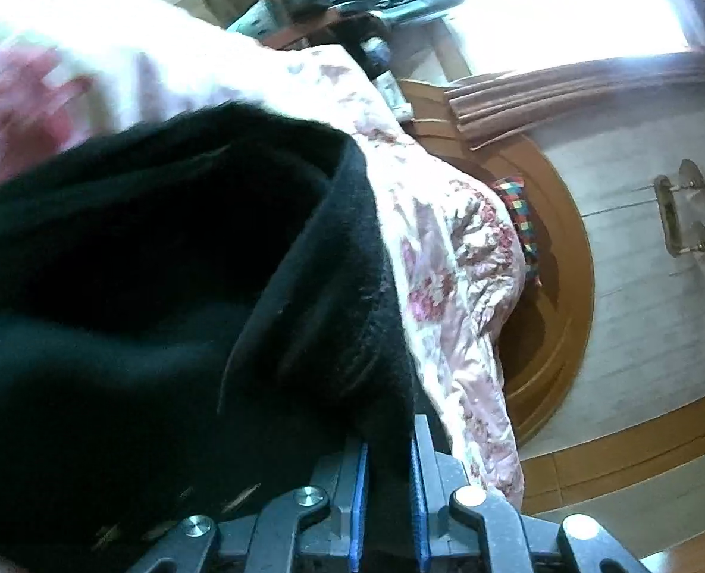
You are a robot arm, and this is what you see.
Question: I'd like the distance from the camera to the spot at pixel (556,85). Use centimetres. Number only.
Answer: 138

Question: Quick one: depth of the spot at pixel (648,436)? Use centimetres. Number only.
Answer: 166

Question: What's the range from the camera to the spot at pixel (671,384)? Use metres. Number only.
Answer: 1.66

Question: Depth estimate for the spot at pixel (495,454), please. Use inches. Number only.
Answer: 30

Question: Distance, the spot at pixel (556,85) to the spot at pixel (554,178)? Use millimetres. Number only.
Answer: 488

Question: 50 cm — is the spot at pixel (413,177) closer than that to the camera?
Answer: no

